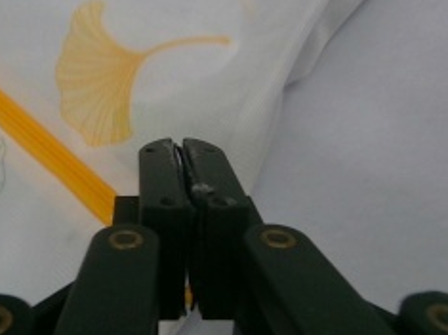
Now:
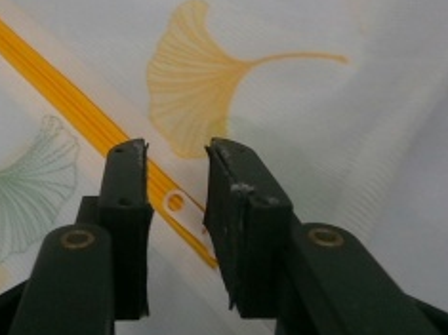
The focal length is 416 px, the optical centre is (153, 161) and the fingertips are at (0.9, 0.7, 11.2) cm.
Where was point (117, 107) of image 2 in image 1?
[35, 106]
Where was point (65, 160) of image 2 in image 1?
out of view
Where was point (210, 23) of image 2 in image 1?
[106, 20]
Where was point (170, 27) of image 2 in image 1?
[72, 28]
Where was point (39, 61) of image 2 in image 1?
out of view
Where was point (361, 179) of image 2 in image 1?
[241, 144]
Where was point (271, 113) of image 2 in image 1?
[165, 97]
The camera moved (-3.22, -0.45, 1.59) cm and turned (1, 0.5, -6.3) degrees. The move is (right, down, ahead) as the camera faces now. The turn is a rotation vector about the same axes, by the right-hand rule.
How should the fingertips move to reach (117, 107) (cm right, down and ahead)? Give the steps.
Same point in image 1: (35, 106)
Lens distortion: small
Corrected for the turn = (35, 106) rotated by (-1, -0.5, 6.3) degrees = (38, 100)
Shift in x = 38 - 117 = -79 px
Pixels from centre = 38 - 153 = -115 px
Depth = (focal length * move right - pixels from centre * move ahead) / shift = (416 * (-3.22) - (-115) * 1.59) / (-79) = (-1339.52 - (-182.85)) / (-79) = -1156.67 / (-79) = 14.6 cm
Right of the camera = (x - centre x) * depth / focal length = (117 - 153) * 14.6 / 416 = -1.3 cm
Down from the camera = (y - centre y) * depth / focal length = (107 - 161) * 14.6 / 416 = -1.9 cm
Offset = (right, down, depth) - fingertips = (-1.3, -1.9, 14.6) - (0.9, 0.7, 11.2) = (-2.2, -2.6, 3.4) cm
Between the fingers? no
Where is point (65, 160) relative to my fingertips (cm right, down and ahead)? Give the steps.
Same point in image 1: out of view, so can't triangulate
Depth by eye ≈ 14.4 cm
Right of the camera = (x - centre x) * depth / focal length = (65 - 153) * 14.4 / 416 = -3.0 cm
Down from the camera = (y - centre y) * depth / focal length = (160 - 161) * 14.4 / 416 = 0.0 cm
Offset = (right, down, depth) - fingertips = (-3.0, 0.0, 14.4) - (0.9, 0.7, 11.2) = (-3.9, -0.7, 3.2) cm
Between the fingers? no
